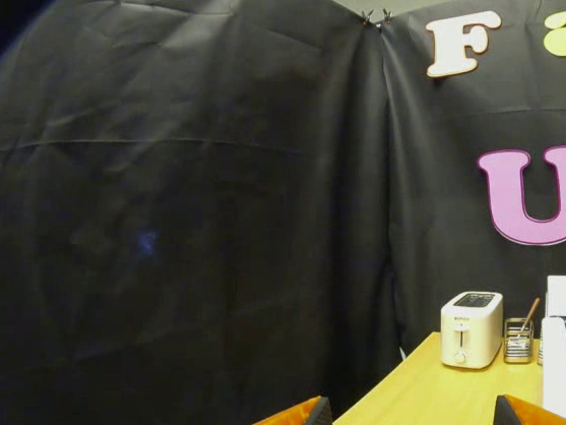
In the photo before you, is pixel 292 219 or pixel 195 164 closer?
pixel 195 164

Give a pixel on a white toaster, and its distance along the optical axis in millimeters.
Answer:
(470,329), 558 millimeters

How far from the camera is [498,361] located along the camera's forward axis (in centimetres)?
54.7

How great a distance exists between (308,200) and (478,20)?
0.87 m

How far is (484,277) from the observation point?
29.78 inches

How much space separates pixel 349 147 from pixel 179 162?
0.51 m

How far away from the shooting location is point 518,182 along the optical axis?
27.17 inches

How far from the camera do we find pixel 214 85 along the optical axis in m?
0.64

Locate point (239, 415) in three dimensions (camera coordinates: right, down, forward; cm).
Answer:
(-13.5, 44.7, 55.0)

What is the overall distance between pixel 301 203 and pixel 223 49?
1.505ft

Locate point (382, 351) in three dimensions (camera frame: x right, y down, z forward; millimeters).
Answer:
(292, 501, 909)

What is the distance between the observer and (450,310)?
0.60m

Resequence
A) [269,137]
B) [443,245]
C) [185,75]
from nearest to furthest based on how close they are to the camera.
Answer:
1. [185,75]
2. [269,137]
3. [443,245]

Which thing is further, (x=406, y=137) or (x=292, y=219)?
(x=406, y=137)

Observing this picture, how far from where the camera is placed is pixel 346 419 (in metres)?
0.48

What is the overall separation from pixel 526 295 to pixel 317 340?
58.3 centimetres

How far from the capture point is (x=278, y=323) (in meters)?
0.67

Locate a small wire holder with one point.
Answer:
[517,341]

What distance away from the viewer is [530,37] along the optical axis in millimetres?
637
